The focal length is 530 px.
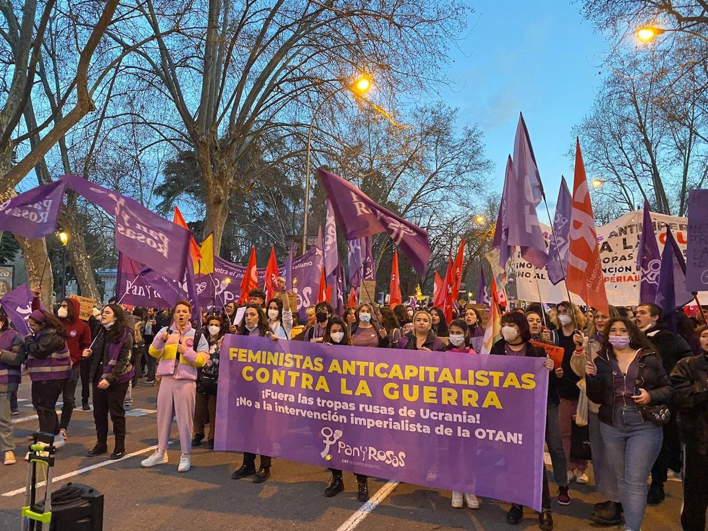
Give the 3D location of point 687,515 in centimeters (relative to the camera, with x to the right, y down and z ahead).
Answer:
(258, 194, 412)

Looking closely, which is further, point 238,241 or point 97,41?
point 238,241

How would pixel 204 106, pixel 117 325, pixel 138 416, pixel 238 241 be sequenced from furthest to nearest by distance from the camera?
pixel 238 241, pixel 204 106, pixel 138 416, pixel 117 325

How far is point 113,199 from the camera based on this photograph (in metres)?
5.82

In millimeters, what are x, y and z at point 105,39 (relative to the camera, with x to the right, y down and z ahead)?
(-6163, -5613, 13203)

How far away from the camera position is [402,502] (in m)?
4.91

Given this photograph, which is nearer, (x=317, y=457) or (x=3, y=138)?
(x=317, y=457)

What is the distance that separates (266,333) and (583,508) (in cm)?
358

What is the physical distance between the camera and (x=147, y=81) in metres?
16.0

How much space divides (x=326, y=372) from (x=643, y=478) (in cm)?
274

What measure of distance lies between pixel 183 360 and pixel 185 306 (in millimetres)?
611

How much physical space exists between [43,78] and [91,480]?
14030 mm

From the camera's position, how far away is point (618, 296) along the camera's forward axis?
9047mm

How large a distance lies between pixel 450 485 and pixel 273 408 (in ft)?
6.11

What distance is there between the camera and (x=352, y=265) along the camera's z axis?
820cm

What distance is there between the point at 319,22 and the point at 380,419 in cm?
1361

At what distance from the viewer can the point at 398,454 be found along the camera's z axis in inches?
187

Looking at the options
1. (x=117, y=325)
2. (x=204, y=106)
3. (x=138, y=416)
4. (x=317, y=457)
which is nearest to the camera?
(x=317, y=457)

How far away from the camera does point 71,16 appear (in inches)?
404

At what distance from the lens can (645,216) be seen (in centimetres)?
658

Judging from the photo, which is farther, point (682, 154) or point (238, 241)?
point (238, 241)

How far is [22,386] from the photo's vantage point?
36.6ft

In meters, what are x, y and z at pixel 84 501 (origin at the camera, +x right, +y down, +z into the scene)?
(-1.60, 1.40, 3.15)
